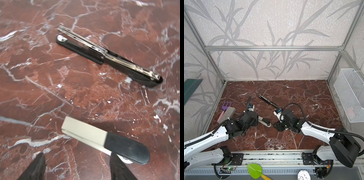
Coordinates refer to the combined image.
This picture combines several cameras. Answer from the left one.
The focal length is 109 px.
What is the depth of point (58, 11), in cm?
36.4
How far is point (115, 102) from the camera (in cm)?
25.6
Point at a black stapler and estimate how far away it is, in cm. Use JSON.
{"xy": [108, 55], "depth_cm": 27.2}
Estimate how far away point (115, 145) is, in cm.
16.9
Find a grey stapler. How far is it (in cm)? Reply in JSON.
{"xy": [105, 140], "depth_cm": 17.6}
